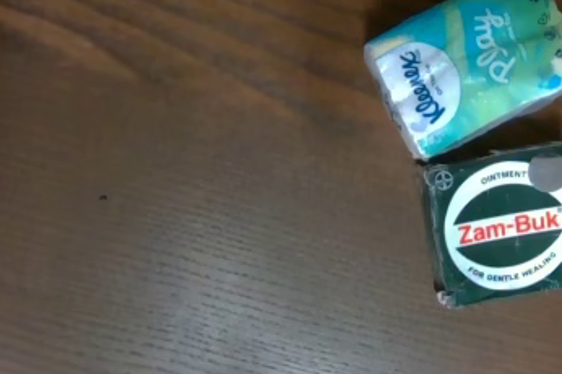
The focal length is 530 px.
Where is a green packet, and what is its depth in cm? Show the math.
Location: (473, 62)
Endpoints: (448, 1), (504, 120)
Apparent span = √((504 - 448)² + (120 - 1)²) = 132 px
Real span ≈ 5.1 cm
Depth = focal length · real span / apparent span = 530 · 5.1 / 132 = 20.5 cm
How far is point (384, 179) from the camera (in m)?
0.243
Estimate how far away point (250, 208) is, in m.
0.244
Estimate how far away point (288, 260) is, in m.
0.249
